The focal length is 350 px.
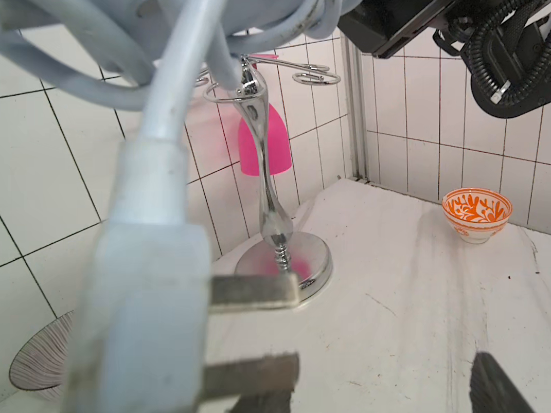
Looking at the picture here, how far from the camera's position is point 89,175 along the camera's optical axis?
0.503m

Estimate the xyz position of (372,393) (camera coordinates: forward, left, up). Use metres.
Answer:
(0.364, -0.103, -0.182)

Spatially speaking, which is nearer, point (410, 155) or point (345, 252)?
point (345, 252)

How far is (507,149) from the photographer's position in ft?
1.809

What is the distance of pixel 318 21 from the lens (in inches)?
5.58

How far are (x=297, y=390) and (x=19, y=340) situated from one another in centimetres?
32.6

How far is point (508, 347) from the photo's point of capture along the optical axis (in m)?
0.357

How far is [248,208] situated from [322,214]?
5.35 inches

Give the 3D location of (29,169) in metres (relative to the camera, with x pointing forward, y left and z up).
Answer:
(0.467, 0.255, 0.042)

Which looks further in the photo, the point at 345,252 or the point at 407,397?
the point at 345,252

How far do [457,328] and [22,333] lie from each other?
50.6cm

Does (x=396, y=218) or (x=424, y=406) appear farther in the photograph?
(x=396, y=218)

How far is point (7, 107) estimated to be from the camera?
441mm

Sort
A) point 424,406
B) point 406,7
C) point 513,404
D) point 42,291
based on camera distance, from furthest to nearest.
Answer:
point 42,291, point 424,406, point 406,7, point 513,404

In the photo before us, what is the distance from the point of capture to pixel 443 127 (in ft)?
2.081

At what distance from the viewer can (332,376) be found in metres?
0.394

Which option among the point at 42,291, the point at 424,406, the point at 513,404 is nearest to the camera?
the point at 513,404

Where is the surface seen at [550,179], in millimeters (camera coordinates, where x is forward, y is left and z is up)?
(512, -484, 41)

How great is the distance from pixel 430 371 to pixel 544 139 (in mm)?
420

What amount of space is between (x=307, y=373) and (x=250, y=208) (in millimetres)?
325

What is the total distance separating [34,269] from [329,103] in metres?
0.527

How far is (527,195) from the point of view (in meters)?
0.555

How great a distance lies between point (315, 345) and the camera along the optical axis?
1.423 ft
